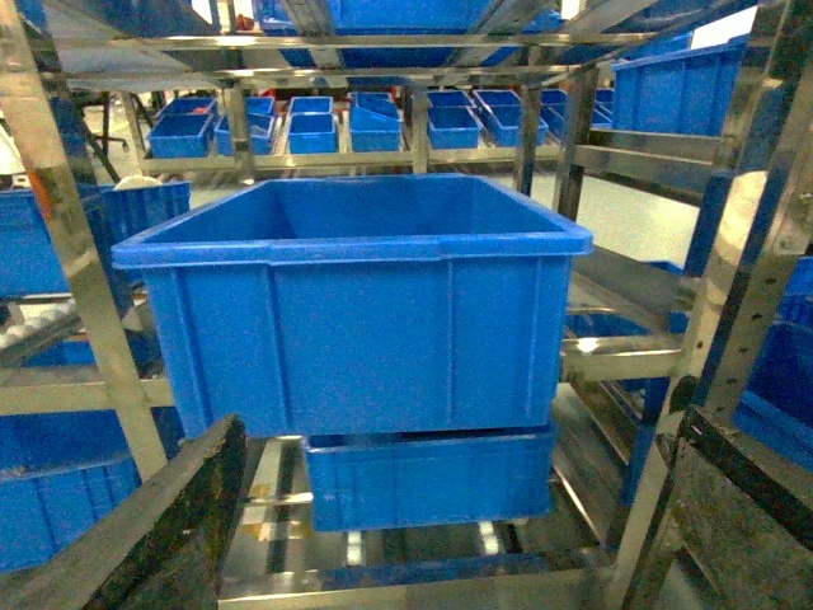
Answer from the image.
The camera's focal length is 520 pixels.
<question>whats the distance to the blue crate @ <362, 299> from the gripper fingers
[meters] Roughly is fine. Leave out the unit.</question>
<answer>0.29</answer>
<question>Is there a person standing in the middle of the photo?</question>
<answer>No, there isn't.</answer>
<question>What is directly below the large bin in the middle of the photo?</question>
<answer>A smaller blue bin is below the large bin.</answer>
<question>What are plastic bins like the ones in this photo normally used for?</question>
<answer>They are normally used for storing and carrying items.</answer>
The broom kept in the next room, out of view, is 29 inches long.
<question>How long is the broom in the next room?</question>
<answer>29 inches</answer>
